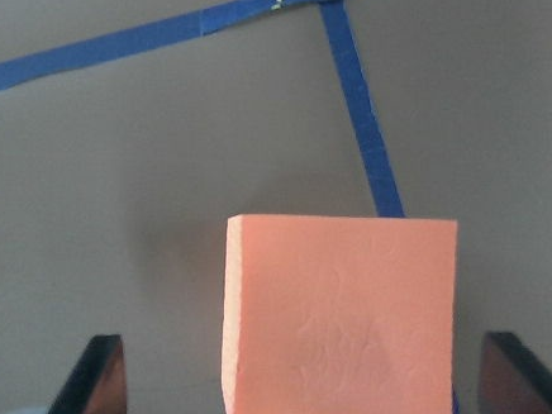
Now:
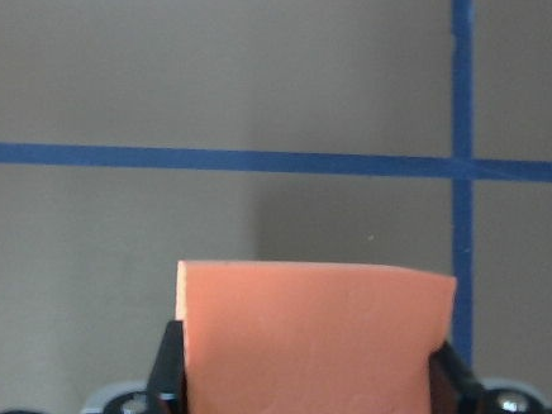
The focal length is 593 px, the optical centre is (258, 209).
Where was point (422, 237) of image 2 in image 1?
out of view
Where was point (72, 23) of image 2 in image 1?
out of view
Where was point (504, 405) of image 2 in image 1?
on the gripper
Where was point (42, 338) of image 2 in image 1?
out of view
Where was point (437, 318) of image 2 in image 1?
moved
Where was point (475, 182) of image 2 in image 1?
out of view
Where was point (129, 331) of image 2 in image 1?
out of view
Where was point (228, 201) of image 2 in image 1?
out of view
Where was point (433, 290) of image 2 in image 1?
moved
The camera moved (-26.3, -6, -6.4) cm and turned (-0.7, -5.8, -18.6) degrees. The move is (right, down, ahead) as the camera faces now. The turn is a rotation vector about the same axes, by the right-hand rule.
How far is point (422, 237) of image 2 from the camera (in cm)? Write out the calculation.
In image 1: out of view, so can't triangulate
Estimated depth ≈ 28.5 cm
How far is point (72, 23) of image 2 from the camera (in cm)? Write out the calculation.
In image 1: out of view, so can't triangulate
Estimated depth ≈ 28.8 cm
